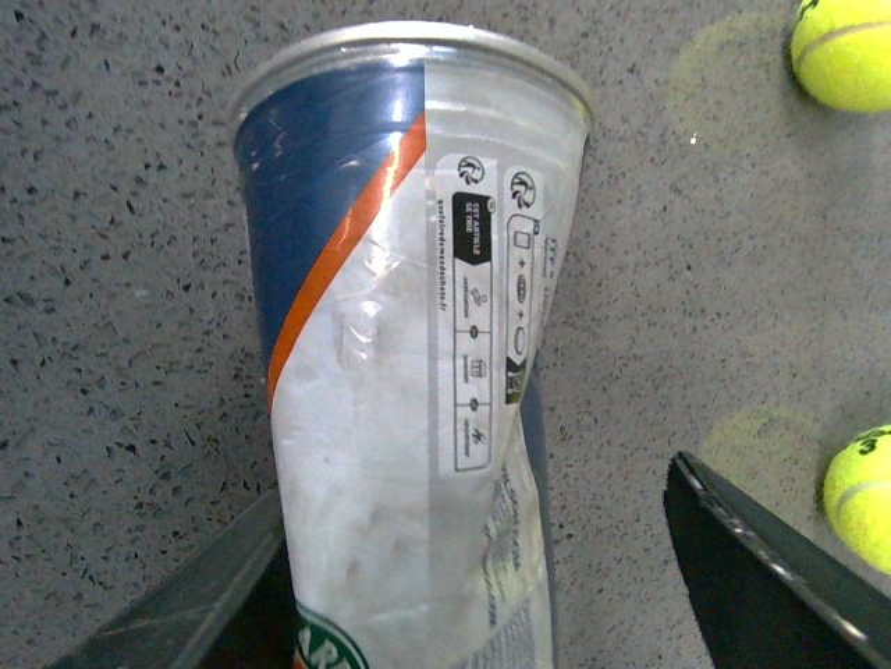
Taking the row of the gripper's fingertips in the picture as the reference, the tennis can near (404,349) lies above it.
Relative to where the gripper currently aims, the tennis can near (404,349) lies 1.3cm left and 3.5cm up.
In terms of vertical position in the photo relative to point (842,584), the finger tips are further up.
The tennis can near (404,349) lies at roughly 6.7cm from the camera.
